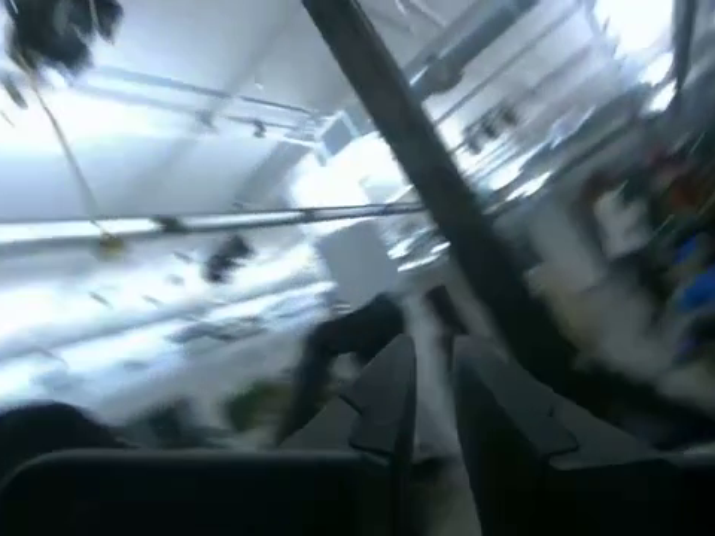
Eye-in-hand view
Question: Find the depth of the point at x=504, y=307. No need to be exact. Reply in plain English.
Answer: It's 15 in away.

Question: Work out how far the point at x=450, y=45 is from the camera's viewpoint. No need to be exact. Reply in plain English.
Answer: 126 in, roughly.

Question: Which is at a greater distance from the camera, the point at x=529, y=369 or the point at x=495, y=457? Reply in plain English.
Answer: Probably the point at x=529, y=369.

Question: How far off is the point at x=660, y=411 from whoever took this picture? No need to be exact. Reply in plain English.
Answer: Approximately 13 in.

